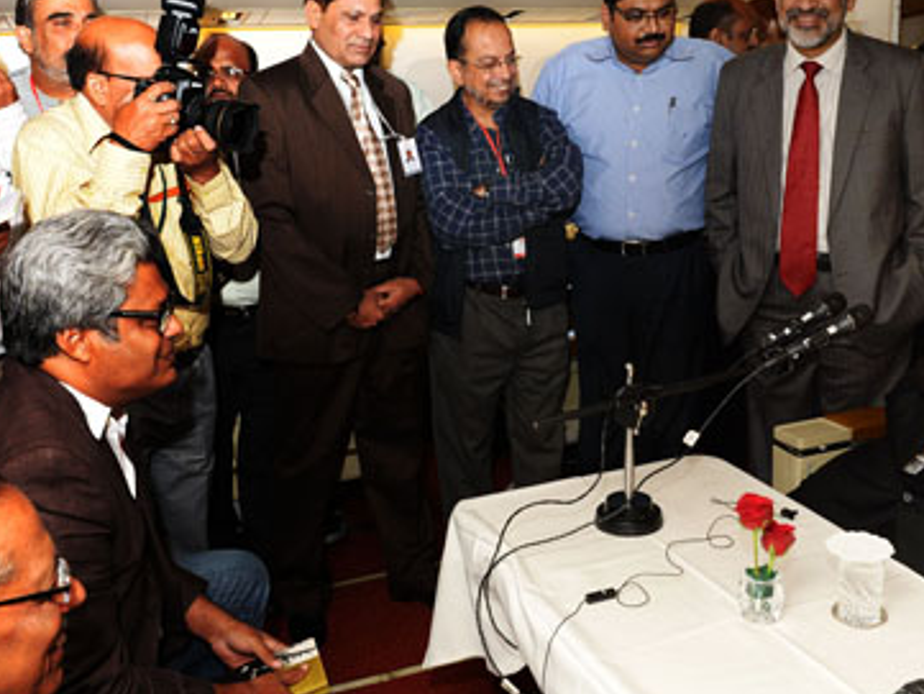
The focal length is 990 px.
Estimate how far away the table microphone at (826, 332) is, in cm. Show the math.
Edges: (782, 353), (869, 313)
Physical size parallel to the image plane ≈ 20.7 cm
Size in the image = sqrt((869 - 782)^2 + (353 - 313)^2) = 96 px
Distance = focal length * physical size / size in the image = 990 * 20.7 / 96 = 213.5 cm
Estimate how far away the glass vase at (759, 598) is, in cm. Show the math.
Edges: (762, 566), (762, 624)
Physical size parallel to the image plane ≈ 11.0 cm
Size in the image = 624 - 566 = 58 px
Distance = focal length * physical size / size in the image = 990 * 11.0 / 58 = 187.8 cm
